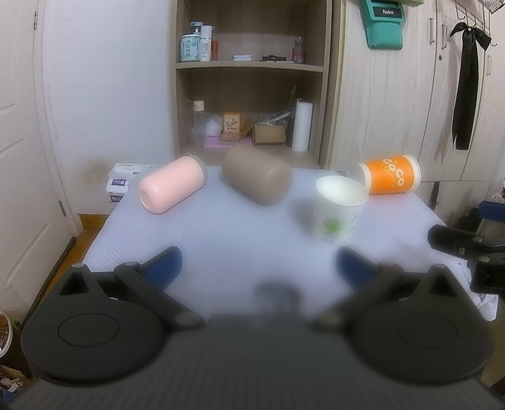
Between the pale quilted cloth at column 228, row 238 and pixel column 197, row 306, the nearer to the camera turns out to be pixel column 197, row 306.
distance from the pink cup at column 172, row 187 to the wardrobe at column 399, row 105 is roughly 0.730 m
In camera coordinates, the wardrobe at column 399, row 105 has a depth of 0.629 m.
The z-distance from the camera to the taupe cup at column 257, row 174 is 0.348 m.
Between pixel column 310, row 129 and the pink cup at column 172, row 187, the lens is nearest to the pink cup at column 172, row 187.
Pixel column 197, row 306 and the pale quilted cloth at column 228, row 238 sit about 0.109 m from each other.
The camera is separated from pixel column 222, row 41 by 0.787 m.
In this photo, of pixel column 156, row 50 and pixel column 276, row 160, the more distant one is pixel column 156, row 50.
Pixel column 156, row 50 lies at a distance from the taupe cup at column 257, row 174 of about 0.901 m.
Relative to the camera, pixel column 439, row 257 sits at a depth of 0.270 m.
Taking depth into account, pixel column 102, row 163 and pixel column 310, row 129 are 1.063 m apart.
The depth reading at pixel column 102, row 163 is 1.100 m.
